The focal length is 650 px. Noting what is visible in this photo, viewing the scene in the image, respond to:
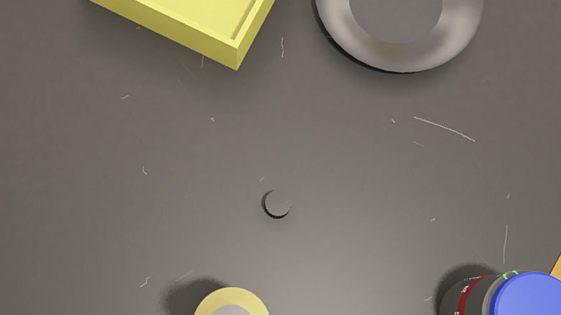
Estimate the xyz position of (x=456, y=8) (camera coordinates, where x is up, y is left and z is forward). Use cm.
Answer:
(16.4, -19.3, 71.5)

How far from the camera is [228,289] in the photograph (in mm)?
495

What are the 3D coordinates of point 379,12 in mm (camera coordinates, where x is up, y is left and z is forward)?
(159, -109, 715)

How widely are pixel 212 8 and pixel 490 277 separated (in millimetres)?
393

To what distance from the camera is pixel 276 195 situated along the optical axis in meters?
0.641

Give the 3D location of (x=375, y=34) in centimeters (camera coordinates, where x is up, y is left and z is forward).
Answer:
(13.4, -10.3, 70.8)

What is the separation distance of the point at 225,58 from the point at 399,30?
19.3 centimetres

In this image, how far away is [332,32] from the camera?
0.687 meters

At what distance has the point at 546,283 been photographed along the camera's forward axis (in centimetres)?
51.8

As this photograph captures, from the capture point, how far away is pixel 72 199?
0.646 m

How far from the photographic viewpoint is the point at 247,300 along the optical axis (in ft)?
1.572

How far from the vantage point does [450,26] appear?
2.328 feet

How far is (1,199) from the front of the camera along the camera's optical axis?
2.101 feet

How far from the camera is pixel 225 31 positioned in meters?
0.698
